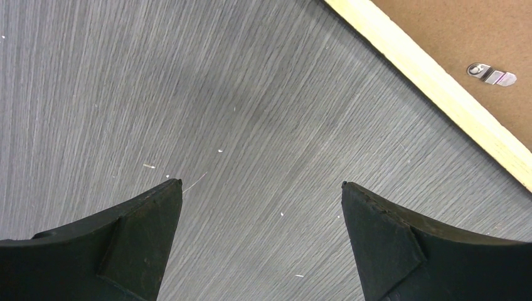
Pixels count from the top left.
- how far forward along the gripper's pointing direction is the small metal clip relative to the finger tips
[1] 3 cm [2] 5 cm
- 2
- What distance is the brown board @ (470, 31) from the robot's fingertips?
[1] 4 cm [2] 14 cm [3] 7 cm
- 2
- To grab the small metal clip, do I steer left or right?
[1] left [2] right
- 2
